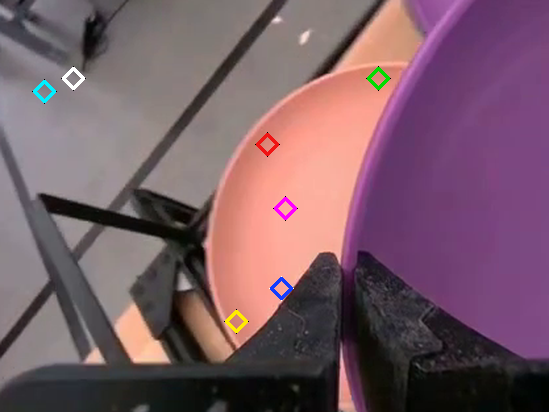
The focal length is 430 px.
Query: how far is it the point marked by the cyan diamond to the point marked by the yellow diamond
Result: approximately 2605 mm
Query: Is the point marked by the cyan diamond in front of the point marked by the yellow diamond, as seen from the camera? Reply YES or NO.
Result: NO
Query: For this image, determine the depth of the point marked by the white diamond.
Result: approximately 2344 mm
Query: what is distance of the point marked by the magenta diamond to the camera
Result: approximately 303 mm
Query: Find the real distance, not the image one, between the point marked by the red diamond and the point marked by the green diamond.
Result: approximately 88 mm
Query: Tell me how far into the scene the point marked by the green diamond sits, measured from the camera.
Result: approximately 278 mm
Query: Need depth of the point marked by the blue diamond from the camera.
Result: approximately 285 mm
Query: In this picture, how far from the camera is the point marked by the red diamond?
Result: approximately 300 mm
